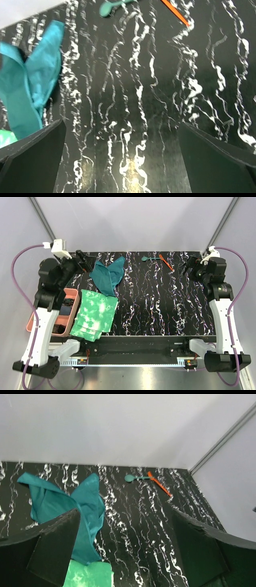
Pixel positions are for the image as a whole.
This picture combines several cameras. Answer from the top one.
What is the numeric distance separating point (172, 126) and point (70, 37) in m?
0.41

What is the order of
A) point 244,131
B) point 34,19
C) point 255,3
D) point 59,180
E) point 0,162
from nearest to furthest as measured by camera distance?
point 0,162 < point 244,131 < point 255,3 < point 59,180 < point 34,19

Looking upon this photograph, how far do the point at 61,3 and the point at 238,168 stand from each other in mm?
726

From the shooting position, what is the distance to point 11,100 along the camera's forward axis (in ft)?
1.95

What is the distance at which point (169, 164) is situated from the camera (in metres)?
0.43

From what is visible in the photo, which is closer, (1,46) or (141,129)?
(141,129)

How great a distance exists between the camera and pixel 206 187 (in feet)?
0.33

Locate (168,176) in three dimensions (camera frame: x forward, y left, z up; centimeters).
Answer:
(42.2, -8.4, -16.6)

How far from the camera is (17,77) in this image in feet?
2.00

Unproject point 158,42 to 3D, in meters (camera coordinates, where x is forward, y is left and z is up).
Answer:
(0.496, -0.073, 0.129)

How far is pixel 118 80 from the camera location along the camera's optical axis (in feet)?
1.70

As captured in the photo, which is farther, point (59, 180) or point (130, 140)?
point (59, 180)

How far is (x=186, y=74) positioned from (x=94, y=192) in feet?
1.14

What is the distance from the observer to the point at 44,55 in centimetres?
62.5

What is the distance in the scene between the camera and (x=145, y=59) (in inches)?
19.66

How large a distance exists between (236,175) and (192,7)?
48.2 centimetres

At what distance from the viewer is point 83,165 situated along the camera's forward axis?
1.660 ft

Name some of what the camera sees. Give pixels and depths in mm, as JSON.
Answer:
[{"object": "teal spoon", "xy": [105, 9], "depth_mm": 575}]
